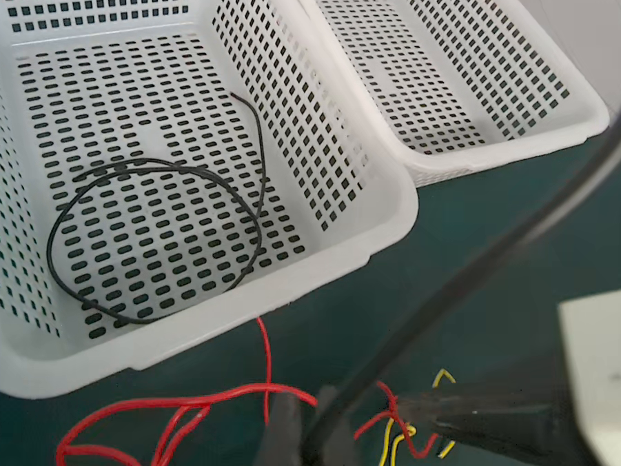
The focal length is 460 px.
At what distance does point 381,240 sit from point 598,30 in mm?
557

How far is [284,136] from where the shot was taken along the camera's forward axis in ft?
1.328

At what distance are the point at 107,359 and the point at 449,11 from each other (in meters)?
0.513

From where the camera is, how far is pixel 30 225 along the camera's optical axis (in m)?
0.319

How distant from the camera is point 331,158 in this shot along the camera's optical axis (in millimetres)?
367

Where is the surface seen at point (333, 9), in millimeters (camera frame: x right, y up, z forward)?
(29, 262, 546)

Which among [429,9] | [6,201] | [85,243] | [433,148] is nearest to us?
[6,201]

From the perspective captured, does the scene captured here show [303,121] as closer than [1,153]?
No

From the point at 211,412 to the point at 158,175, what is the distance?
0.572ft

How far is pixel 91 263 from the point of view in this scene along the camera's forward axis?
33.5 centimetres

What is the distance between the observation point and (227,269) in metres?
0.363

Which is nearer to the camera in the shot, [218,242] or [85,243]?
[85,243]

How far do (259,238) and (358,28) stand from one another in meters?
0.306

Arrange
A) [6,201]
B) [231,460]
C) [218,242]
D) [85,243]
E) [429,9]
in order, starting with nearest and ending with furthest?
[6,201]
[231,460]
[85,243]
[218,242]
[429,9]

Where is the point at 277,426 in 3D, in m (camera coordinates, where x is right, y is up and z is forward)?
(-0.006, -0.031, 0.088)

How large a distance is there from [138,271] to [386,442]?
0.684ft

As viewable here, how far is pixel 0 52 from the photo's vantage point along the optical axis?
1.248 ft

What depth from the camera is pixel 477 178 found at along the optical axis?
49.1 cm

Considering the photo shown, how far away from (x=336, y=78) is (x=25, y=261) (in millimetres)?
240

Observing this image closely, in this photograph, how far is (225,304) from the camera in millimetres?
248

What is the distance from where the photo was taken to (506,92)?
0.499 meters

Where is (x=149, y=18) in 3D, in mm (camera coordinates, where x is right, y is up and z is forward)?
(-163, 203, 441)
